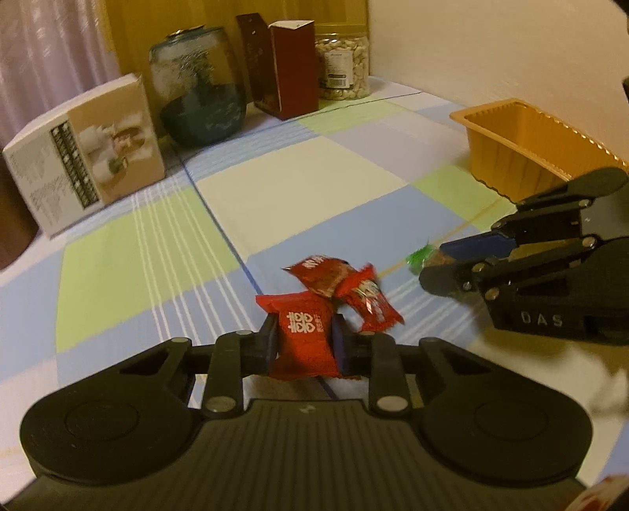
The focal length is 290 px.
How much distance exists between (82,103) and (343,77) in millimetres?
386

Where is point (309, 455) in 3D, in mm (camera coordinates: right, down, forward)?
(1, 39, 46)

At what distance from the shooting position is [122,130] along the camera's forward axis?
0.259m

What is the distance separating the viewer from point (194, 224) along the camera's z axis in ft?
0.847

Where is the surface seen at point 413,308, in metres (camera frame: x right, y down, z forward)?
(0.068, 0.038, 0.176)

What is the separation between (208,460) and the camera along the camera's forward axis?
0.138 ft

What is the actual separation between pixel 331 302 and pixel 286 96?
0.325 m

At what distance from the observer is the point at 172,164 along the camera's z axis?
348mm

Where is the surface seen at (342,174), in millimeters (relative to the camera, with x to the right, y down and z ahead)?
(37, -75, 290)

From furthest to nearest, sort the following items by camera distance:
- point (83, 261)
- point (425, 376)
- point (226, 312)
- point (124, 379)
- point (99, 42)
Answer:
point (99, 42) > point (83, 261) > point (226, 312) > point (425, 376) > point (124, 379)

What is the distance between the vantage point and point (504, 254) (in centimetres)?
15.2

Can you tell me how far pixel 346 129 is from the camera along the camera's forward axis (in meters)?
0.365

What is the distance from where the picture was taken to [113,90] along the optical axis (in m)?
0.229

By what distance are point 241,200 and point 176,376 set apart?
22.2 centimetres

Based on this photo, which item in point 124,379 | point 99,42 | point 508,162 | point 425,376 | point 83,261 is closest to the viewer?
point 124,379

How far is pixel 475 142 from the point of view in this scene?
23.3 cm

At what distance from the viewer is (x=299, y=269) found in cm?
16.8

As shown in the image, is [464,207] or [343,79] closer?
[464,207]

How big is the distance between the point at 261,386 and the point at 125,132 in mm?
293

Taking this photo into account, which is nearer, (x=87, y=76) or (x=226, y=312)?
(x=226, y=312)

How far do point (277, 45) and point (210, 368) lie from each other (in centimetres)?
38.8

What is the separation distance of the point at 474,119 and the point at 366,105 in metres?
0.227
